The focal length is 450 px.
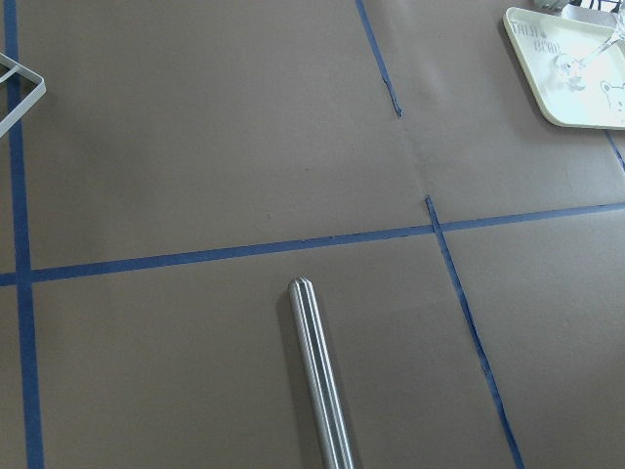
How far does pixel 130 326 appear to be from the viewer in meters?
0.360

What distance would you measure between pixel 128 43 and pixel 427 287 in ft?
1.289

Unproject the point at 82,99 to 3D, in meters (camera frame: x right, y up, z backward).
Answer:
(-0.210, 0.126, -0.414)

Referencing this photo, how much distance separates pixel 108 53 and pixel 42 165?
13.6cm

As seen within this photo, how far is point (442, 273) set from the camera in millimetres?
494

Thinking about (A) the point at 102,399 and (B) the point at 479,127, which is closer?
(A) the point at 102,399

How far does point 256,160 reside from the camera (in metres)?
0.459

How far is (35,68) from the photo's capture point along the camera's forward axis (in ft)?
1.336

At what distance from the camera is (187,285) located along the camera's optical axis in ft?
1.274

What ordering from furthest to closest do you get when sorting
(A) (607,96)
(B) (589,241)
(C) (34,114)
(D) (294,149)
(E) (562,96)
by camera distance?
(A) (607,96) → (E) (562,96) → (B) (589,241) → (D) (294,149) → (C) (34,114)

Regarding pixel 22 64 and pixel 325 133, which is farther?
pixel 325 133

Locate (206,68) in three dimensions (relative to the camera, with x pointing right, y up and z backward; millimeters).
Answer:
(-112, 177, -477)

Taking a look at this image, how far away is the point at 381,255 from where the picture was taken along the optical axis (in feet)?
1.552

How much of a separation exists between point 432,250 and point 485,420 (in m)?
0.179

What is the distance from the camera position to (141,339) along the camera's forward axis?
0.359 meters

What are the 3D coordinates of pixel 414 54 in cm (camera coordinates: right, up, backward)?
(13.7, 24.6, -61.2)

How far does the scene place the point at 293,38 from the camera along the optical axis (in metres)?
0.539

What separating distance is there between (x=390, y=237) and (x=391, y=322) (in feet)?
0.302

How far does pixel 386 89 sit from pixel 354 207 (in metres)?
0.180

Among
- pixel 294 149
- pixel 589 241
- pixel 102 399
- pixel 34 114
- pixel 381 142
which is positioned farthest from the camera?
pixel 589 241

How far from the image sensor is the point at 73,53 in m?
0.427

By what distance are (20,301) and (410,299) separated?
1.130 feet

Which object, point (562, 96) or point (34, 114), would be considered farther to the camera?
point (562, 96)
